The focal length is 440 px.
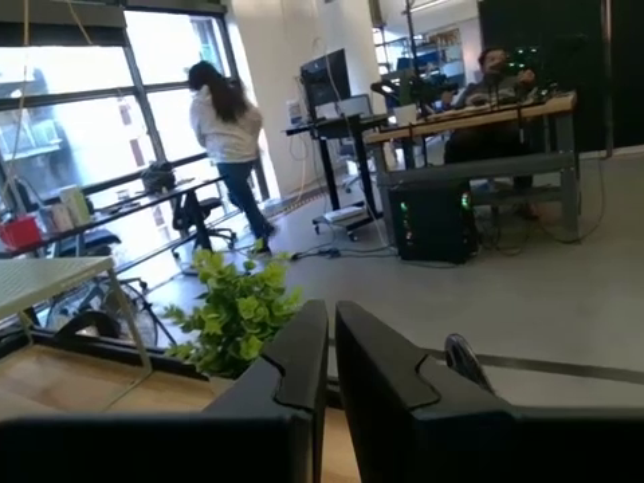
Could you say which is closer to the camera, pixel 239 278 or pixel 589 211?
pixel 239 278

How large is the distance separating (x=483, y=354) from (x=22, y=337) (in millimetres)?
1736

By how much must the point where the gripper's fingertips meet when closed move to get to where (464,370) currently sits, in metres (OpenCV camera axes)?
(0.109, 0.084, 0.241)

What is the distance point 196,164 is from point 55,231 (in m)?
2.306

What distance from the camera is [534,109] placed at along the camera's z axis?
2.557m

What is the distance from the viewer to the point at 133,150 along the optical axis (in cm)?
401.1

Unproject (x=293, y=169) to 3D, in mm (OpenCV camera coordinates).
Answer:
(-346, -843, 5078)

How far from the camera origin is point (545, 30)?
4141 mm

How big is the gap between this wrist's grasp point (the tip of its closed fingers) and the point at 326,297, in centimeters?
267.2

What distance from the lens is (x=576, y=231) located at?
114.13 inches

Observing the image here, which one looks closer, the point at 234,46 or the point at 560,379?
the point at 560,379

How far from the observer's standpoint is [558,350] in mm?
1835

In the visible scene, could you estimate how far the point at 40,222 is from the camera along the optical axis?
7.230 feet

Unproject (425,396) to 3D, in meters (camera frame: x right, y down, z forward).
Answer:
(0.014, 0.022, 0.061)

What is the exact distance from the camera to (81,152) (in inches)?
143.53

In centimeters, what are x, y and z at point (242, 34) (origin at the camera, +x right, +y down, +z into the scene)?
(-84.7, -218.7, 450.6)

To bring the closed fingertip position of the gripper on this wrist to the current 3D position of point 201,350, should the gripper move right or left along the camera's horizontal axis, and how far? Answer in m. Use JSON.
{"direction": "left", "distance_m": 0.099}

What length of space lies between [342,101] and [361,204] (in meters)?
1.022

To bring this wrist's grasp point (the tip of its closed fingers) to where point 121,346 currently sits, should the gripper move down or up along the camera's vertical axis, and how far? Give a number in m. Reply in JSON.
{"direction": "down", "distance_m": 0.126}

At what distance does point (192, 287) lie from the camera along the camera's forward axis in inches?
131.55

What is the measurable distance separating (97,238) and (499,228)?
276.4 centimetres

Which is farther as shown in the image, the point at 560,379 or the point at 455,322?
the point at 455,322

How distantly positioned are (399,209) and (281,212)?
7.586 feet

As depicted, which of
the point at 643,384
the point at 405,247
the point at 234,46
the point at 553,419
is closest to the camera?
the point at 553,419

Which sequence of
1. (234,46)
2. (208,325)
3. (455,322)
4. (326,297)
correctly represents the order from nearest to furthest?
(208,325)
(455,322)
(326,297)
(234,46)

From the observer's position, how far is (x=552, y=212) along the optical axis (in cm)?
338.0

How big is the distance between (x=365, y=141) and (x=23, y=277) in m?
2.860
